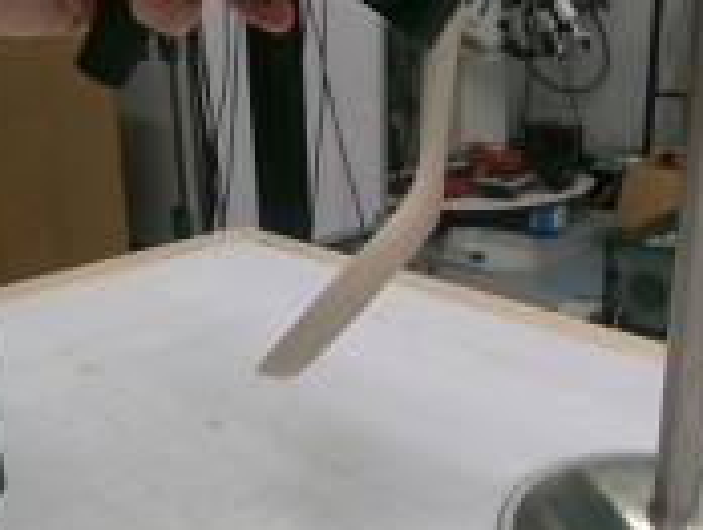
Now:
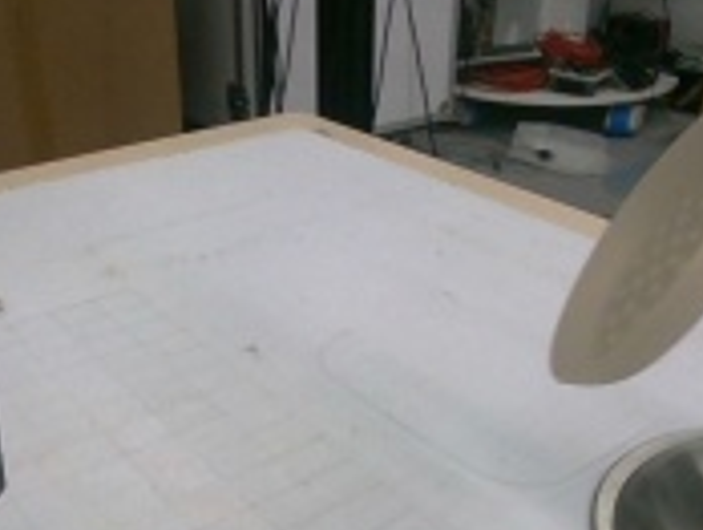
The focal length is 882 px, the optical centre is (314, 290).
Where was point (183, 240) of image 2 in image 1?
[148, 339]
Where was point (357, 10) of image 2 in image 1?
[290, 133]
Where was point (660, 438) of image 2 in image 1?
[555, 464]
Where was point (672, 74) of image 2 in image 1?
[589, 176]
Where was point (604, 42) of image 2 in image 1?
[523, 149]
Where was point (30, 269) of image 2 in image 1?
[14, 371]
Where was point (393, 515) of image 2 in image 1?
out of view
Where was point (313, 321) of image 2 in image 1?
[265, 396]
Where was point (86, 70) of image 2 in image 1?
[36, 201]
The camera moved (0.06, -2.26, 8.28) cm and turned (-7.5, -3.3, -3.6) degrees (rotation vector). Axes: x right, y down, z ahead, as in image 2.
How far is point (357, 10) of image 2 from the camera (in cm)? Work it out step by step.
Same point in image 1: (290, 133)
Lens distortion: small
Corrected for the turn = (290, 133) rotated by (7.5, 3.3, 3.6) degrees = (355, 11)
Disparity in x = 355 - 357 = -2 px, too small to triangulate
Depth ~ 145.9 cm
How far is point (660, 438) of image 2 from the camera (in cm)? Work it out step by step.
Same point in image 1: (555, 464)
Lens distortion: small
Corrected for the turn = (555, 464) rotated by (7.5, 3.3, 3.6) degrees = (598, 365)
Disparity in y = 365 - 438 = -73 px
Pixels from centre = 365 - 290 = 75 px
Depth = (focal length * move down - pixels from centre * move ahead) / disparity = (882 * (-2.26) - 75 * 8.28) / (-73) = (-1993.32 - 621) / (-73) = -2614.32 / (-73) = 35.8 cm
